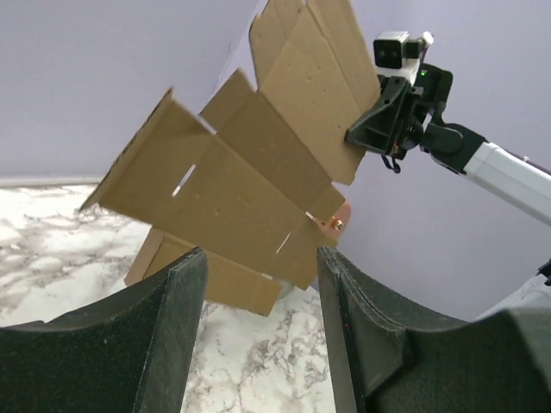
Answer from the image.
Which one is closer to the lens, point column 378, row 375 or point column 37, row 180, in this image? -> point column 378, row 375
What's the distance from my viewpoint to point column 459, row 136? Use centimeters. A rough figure will do. -> 47
If you stretched a string from point column 459, row 136 straight to point column 378, row 375, how long would it be? Use centimeters. A rough figure will do. -> 49
How far from the camera would you say point column 79, row 295 is? Use centimeters. A rough figure will do. -> 46
Distance of point column 466, row 65 relative to point column 216, row 359? Use centimeters. A rough figure will do. -> 75
Distance of point column 164, row 110 from the lens? Use centimeters. A rough figure will do. -> 22
